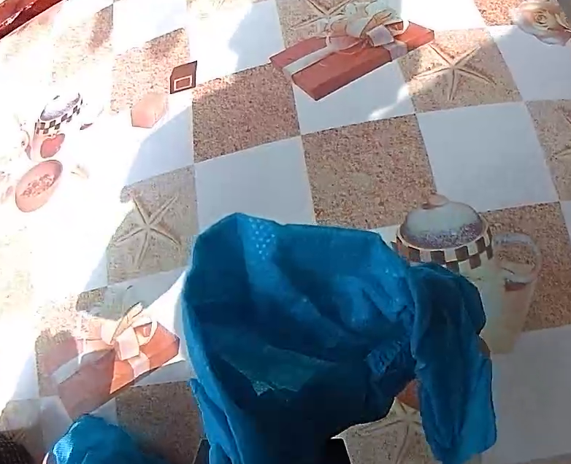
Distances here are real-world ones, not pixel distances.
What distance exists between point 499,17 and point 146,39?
253 mm

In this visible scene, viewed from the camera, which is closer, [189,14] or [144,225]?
[144,225]

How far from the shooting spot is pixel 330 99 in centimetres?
26.2

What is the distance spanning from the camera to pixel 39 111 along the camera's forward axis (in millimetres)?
335

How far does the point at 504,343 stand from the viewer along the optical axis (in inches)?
7.73

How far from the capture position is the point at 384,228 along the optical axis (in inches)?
9.05

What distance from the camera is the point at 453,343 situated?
0.092 meters

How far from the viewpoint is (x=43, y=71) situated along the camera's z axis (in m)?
0.347

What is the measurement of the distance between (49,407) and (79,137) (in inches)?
7.66

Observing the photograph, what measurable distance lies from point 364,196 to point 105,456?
7.39 inches

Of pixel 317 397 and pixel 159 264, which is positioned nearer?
pixel 317 397

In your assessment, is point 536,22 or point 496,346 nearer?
point 496,346

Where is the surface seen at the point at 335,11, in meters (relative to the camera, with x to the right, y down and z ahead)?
(0.034, -0.154, 0.284)

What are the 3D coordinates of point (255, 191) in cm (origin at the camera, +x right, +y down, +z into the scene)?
(-1.7, -2.3, 25.5)

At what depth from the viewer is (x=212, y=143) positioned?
27.3 cm

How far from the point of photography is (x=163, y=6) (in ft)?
1.064

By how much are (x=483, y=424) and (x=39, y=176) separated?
0.335 metres
